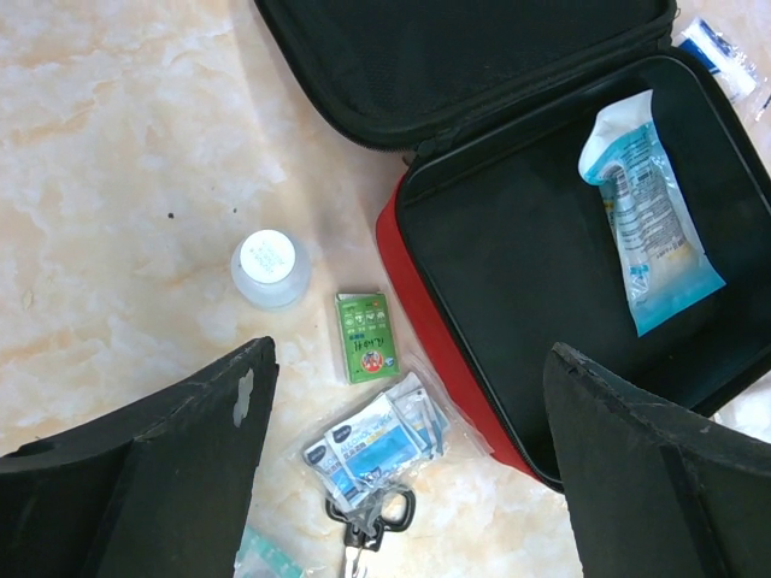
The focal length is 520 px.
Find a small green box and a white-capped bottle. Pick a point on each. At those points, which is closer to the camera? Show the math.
Small green box: at (368, 337), depth ≈ 35.9 cm
White-capped bottle: at (269, 264), depth ≈ 27.3 cm
Comparison: 27.3 < 35.9
Answer: white-capped bottle
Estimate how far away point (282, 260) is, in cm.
27.4
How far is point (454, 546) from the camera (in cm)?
37.4
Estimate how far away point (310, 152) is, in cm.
38.4
